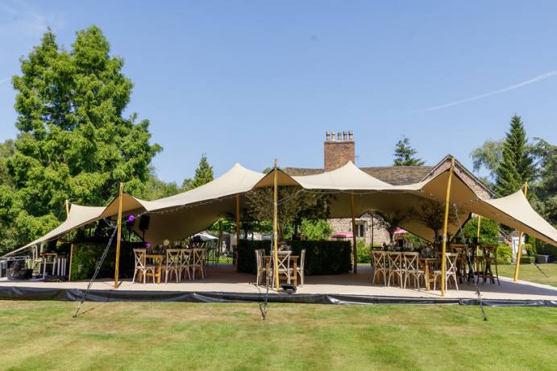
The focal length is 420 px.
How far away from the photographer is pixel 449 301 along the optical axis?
691cm

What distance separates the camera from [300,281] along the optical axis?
9.48 metres

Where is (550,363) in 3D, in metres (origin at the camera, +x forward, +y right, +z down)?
(4.05, 2.64, 1.73)

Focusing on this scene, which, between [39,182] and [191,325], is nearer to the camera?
[191,325]

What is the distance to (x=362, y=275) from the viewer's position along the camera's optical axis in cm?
1134

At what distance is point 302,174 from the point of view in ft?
82.8

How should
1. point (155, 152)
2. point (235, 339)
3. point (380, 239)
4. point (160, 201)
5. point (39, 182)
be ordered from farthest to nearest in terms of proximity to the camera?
point (380, 239)
point (155, 152)
point (39, 182)
point (160, 201)
point (235, 339)

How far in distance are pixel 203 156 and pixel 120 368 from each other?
1179 inches

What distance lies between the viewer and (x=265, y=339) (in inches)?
191

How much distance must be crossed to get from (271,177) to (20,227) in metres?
12.0

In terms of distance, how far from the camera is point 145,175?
1934 cm

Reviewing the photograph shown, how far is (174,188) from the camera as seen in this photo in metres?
46.1

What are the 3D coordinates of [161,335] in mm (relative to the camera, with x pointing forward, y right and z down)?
(5078, -1423, 1821)

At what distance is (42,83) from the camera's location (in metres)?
15.9

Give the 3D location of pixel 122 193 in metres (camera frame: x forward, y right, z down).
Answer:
(8.06, -3.02, 0.16)

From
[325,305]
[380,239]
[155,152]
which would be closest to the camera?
[325,305]

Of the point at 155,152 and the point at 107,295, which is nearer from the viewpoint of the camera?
the point at 107,295

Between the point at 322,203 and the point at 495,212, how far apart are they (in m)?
4.46

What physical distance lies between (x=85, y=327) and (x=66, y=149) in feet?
39.1

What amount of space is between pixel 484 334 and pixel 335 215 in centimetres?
997

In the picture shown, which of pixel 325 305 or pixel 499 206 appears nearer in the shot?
pixel 325 305

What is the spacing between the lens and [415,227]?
1347cm

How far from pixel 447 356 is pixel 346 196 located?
868cm
